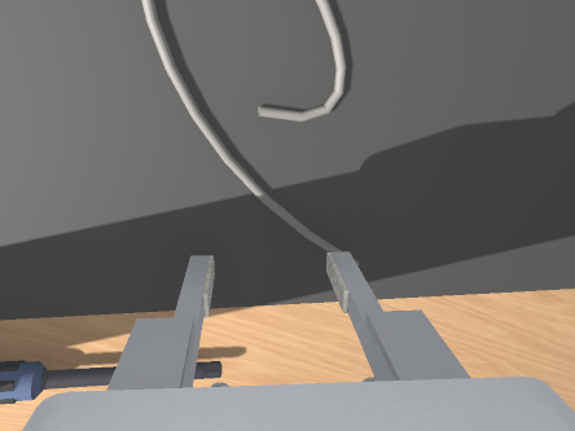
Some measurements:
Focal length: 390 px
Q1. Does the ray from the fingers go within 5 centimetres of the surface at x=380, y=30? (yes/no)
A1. No.

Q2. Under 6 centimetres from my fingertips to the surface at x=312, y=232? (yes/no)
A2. Yes.

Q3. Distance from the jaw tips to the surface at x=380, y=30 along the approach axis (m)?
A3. 0.007 metres.

